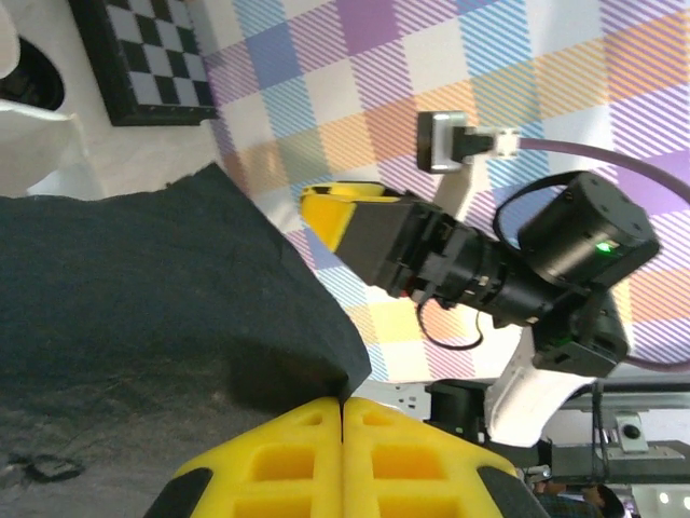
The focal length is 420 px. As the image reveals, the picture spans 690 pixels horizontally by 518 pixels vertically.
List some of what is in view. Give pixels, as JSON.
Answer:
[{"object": "dark napkin", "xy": [140, 324]}]

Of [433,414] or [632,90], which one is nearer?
[433,414]

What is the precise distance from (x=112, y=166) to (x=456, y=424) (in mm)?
544

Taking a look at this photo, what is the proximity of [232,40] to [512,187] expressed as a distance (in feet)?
1.774

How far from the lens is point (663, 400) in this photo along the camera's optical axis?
2.300 ft

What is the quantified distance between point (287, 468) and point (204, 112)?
0.680 m

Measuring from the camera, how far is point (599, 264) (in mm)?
276

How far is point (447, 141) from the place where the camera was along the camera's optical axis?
28.2 centimetres

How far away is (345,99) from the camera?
714mm

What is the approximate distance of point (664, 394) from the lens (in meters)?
0.701

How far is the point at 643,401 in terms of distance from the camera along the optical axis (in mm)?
709

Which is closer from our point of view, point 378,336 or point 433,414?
point 433,414

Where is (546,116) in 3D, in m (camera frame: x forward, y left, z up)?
(0.624, -0.308, 0.214)

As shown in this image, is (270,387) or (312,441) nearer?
(312,441)

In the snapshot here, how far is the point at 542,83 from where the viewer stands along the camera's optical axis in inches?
24.05

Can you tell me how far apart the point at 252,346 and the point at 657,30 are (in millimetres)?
702

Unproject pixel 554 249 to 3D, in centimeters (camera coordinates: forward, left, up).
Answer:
(28.0, -14.4, 0.7)

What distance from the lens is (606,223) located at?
0.256 meters
